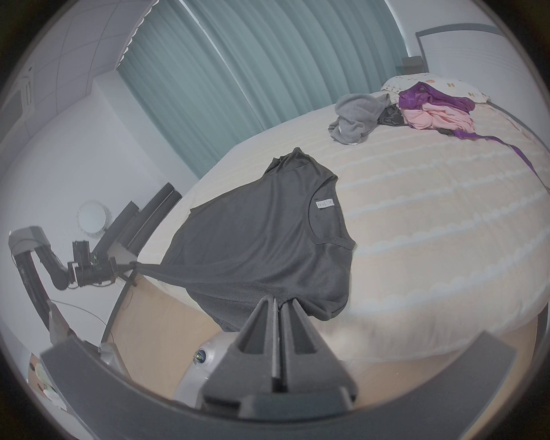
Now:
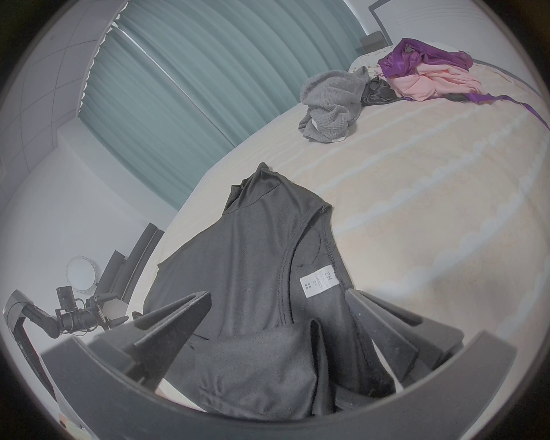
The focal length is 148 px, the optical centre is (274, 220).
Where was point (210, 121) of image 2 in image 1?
[248, 101]
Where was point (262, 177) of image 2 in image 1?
[296, 157]
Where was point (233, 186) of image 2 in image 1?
[274, 159]
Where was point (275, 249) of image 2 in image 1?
[303, 193]
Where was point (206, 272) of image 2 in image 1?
[250, 207]
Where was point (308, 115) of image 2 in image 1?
[337, 121]
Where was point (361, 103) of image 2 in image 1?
[377, 122]
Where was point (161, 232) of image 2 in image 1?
[177, 193]
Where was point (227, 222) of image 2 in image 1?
[266, 181]
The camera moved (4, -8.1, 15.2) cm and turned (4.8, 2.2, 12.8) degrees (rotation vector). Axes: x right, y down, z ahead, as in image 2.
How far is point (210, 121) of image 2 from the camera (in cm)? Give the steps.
Match in image 1: (248, 101)
Lens distortion: too large to triangulate
Estimated depth ≈ 128.8 cm
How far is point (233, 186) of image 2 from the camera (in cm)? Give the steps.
Match in image 1: (274, 159)
Lens distortion: small
With the camera's turn undone = (274, 159) rotated by (-4.8, -2.2, -12.8) degrees = (257, 175)
Shift in x = 257 − 233 = 24 px
Pixels from centre = 257 − 274 = -17 px
Depth = (focal length × move right − pixels from centre × move ahead) ÷ shift = (148 × 4 − (-17) × 15.2) ÷ 24 = (592 − (-258.4)) ÷ 24 = 850.4 ÷ 24 = 35.4 cm
